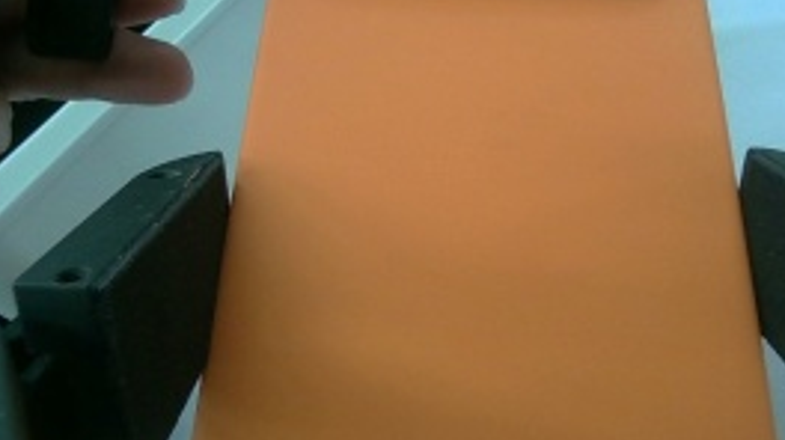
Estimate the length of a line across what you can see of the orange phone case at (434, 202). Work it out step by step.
Real span ≈ 6.5 cm
Endpoints: (236, 202), (735, 202)
Span in pixels = 735 - 236 = 499 px
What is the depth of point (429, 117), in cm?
8.9
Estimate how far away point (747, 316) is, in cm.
7.9
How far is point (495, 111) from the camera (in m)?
0.09
